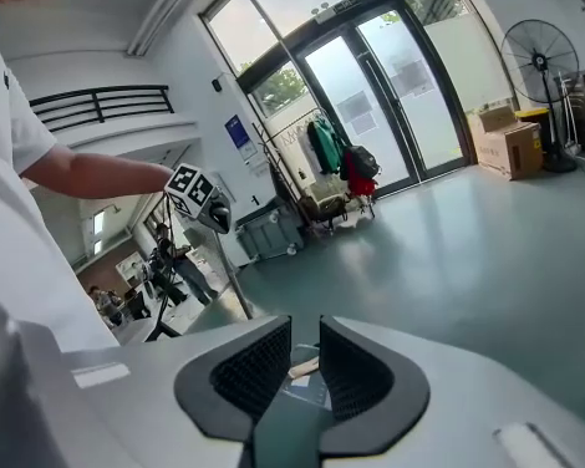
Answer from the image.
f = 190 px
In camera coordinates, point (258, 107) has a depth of 99.4 inches.
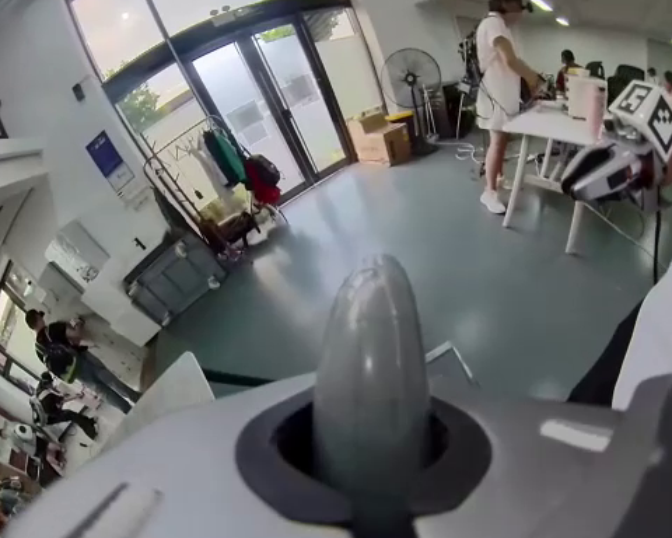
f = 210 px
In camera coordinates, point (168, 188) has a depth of 75.9 inches.
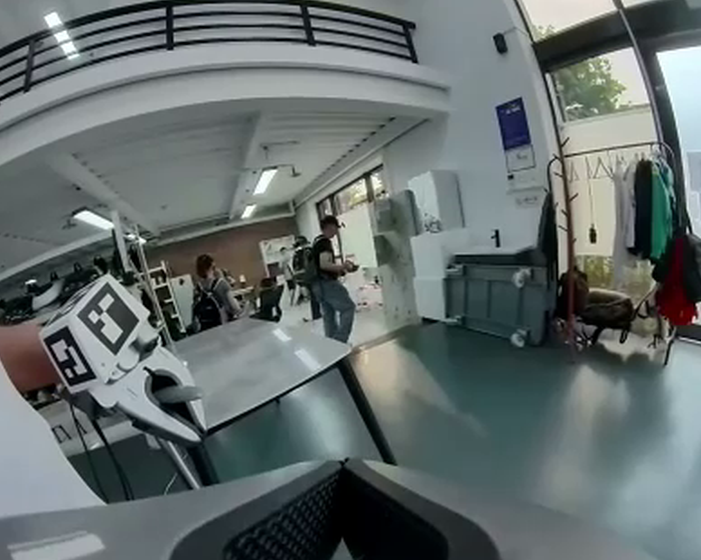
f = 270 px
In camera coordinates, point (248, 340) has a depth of 48.2 inches.
